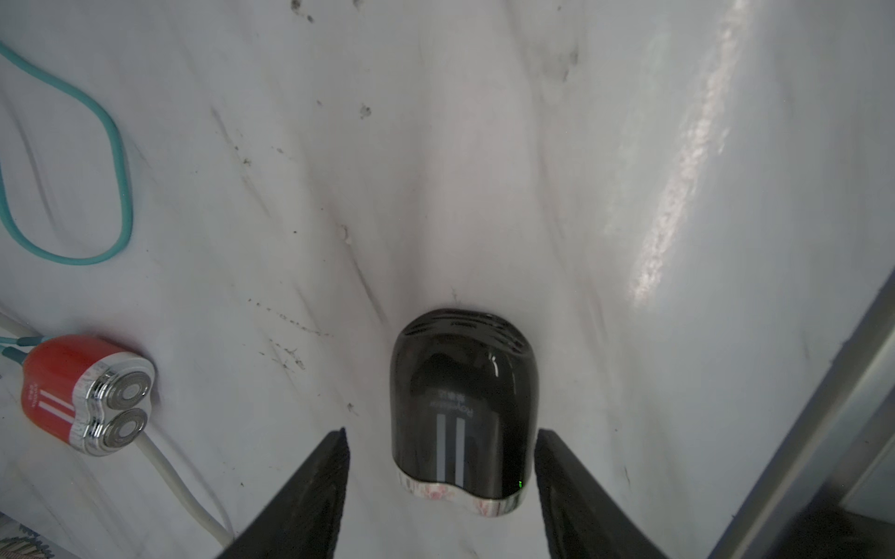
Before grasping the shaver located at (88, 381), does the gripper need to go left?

yes

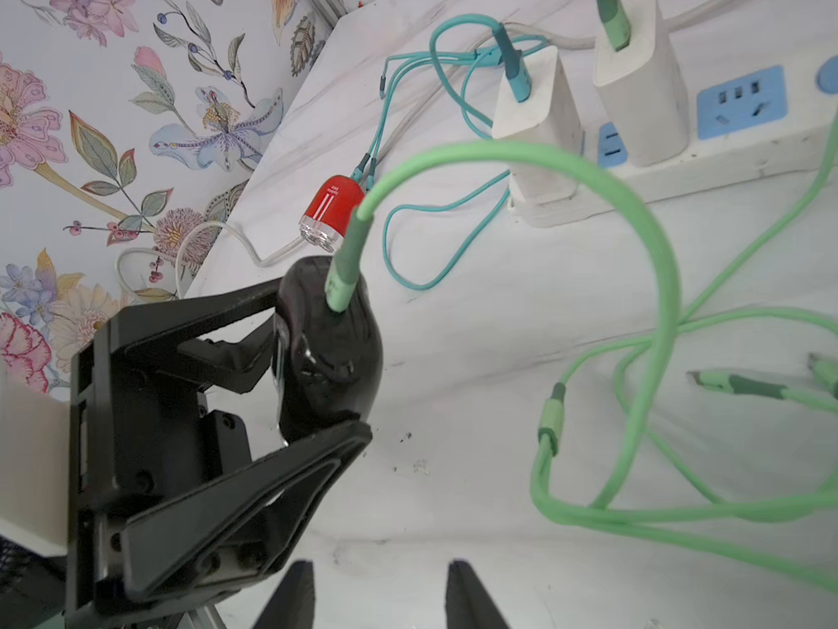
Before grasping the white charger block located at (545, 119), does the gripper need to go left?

no

